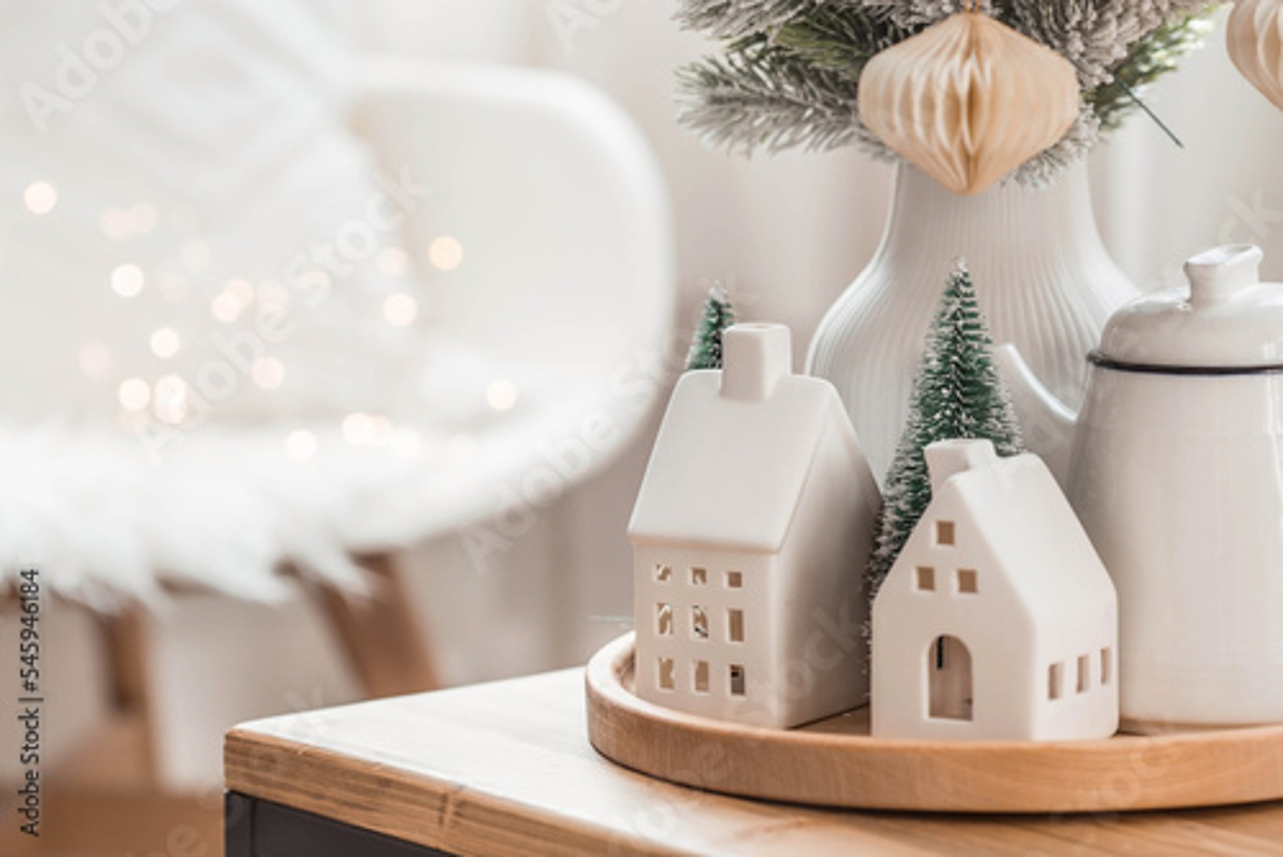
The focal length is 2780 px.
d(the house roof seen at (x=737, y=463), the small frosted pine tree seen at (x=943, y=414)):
8 centimetres.
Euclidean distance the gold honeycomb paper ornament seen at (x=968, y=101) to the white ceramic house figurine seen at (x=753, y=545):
18 centimetres.
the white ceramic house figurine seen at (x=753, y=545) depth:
104 centimetres.
